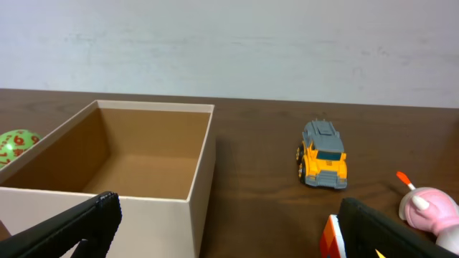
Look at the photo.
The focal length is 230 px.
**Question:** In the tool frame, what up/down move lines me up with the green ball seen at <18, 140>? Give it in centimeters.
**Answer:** down 8.3 centimeters

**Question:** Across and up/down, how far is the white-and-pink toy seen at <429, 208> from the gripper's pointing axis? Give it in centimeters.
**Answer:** right 22.5 centimeters and down 11.8 centimeters

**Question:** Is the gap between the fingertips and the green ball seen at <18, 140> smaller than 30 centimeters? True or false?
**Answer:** false

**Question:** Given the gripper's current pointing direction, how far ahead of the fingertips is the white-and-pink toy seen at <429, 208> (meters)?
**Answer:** 0.127 meters

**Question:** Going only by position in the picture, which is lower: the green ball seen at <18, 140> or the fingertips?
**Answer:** the fingertips

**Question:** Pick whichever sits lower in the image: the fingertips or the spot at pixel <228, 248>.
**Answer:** the spot at pixel <228, 248>

